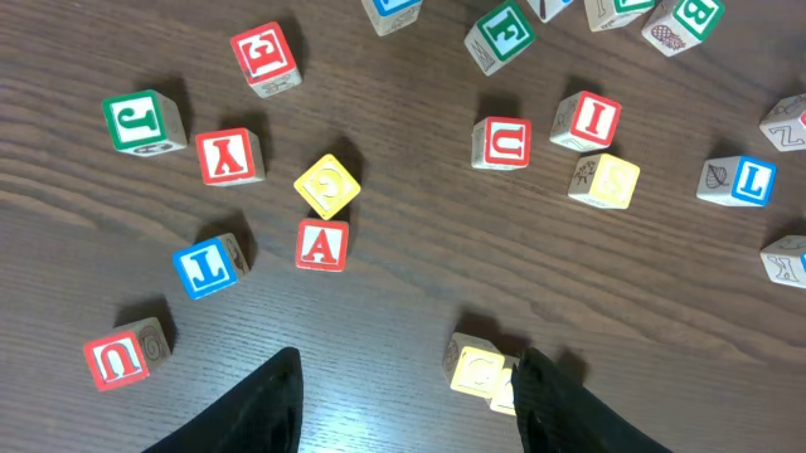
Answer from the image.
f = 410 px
Query: Would the plain yellow-faced cube at pixel (325, 186) have a bigger row number than the blue block at pixel (203, 264) in an image array where row 0 is the top?
Result: no
Query: From the camera's view, which of the two is not the leftmost: the yellow block at pixel (617, 171) or the blue block at pixel (203, 264)?
Result: the yellow block
Query: A tight bounding box around the yellow block at pixel (617, 171) must grow to also include the plain yellow-faced cube at pixel (325, 186). Which side edge has to be pushed outward, the right or left one?
Result: left
Query: Suppose you stand behind the camera facing the same way. Which shoulder, left or right, is the blue block at pixel (203, 264) farther from?
Result: right
